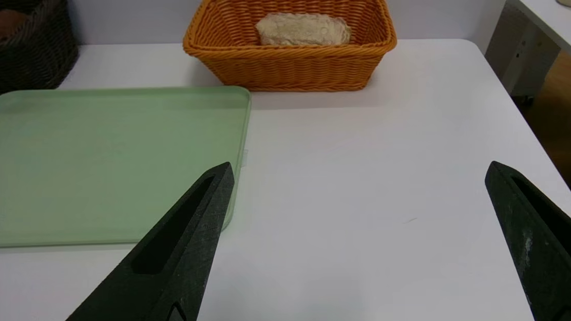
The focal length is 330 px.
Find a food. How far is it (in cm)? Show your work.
Pixel: (303, 28)
Edge pixels: (255, 28), (351, 31)
Apparent size = sqrt((351 - 255)^2 + (31 - 28)^2) = 96 px
True size: about 15.7 cm
Depth = focal length * true size / apparent size = 330 * 15.7 / 96 = 54.0 cm
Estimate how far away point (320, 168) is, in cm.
42.0
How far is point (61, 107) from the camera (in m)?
0.49
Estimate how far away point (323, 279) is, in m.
0.33
